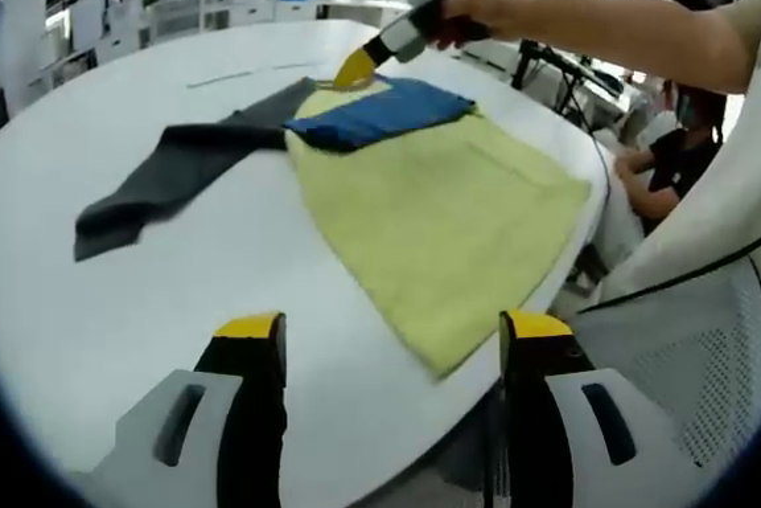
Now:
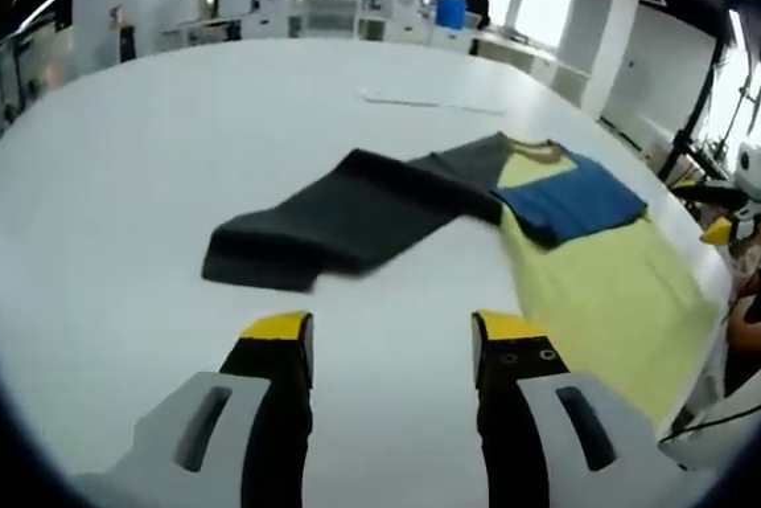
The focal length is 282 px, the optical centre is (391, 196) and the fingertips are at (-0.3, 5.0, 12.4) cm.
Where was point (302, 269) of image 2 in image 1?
[129, 226]
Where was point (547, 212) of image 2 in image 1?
[338, 129]
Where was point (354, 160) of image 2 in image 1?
[167, 135]
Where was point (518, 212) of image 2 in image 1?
[306, 135]
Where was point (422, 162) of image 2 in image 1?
[226, 120]
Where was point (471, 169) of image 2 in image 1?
[268, 113]
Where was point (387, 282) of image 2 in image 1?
[191, 216]
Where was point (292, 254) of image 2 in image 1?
[123, 216]
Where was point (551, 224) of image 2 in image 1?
[341, 137]
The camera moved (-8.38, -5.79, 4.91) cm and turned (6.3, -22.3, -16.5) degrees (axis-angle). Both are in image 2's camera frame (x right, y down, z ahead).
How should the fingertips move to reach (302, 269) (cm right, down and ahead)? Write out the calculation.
Same point in image 1: (129, 226)
Lens distortion: too large to triangulate
Depth ~ 18.8 cm
Right of the camera ~ -6.3 cm
Down from the camera ~ 5.2 cm
Offset = (right, down, depth) - fingertips = (-6.3, 5.2, 18.8) - (-0.3, 5.0, 12.4) = (-6.0, 0.2, 6.4) cm
Between the fingers? no
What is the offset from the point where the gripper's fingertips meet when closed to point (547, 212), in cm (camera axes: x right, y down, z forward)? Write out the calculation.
Same point in image 1: (338, 129)
Lens distortion: too large to triangulate
Depth ~ 27.8 cm
Right of the camera ~ 17.3 cm
Down from the camera ~ 1.8 cm
Offset = (right, down, depth) - fingertips = (17.3, 1.8, 27.8) - (-0.3, 5.0, 12.4) = (17.6, -3.2, 15.4) cm
Between the fingers? no
